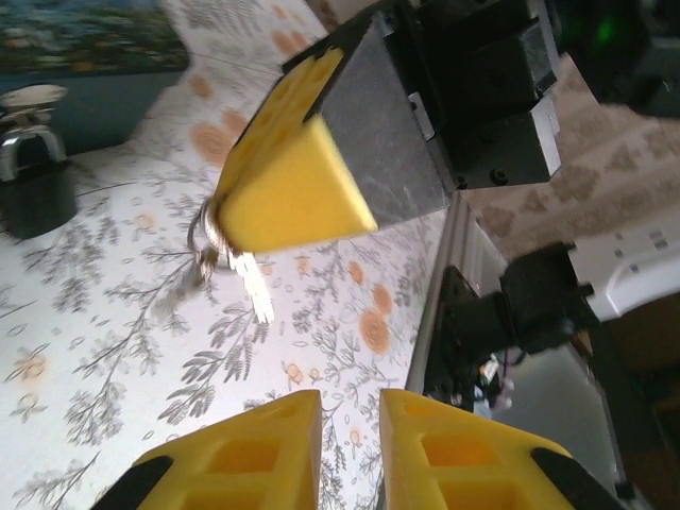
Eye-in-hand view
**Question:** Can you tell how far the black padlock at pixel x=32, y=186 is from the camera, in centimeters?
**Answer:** 17.7

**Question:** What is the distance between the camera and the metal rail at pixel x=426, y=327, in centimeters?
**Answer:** 43.3

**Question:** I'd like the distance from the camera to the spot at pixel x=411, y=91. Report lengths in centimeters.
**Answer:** 12.9

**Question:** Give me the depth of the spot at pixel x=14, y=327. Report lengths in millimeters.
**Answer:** 175

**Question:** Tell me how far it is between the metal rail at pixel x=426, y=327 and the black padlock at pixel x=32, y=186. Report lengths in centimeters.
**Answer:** 35.5

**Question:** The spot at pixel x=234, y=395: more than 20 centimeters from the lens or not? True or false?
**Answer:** True

